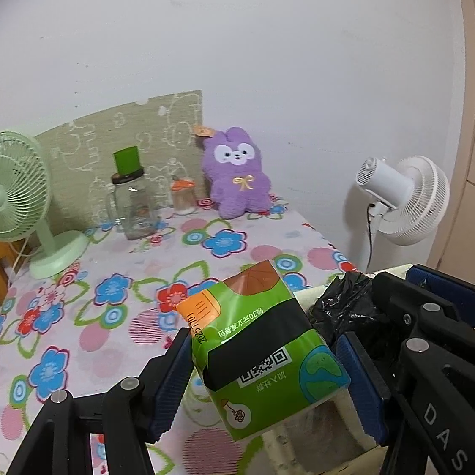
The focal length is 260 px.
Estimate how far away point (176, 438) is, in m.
0.20
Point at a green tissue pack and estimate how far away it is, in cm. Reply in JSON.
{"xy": [263, 345], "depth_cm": 10.3}
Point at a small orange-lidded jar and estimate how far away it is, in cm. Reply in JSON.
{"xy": [184, 195], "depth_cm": 54.8}
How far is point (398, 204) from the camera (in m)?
0.67
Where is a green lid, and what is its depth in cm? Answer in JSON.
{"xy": [127, 161], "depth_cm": 41.6}
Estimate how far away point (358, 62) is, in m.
0.55
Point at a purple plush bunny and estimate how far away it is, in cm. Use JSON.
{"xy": [235, 173], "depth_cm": 52.6}
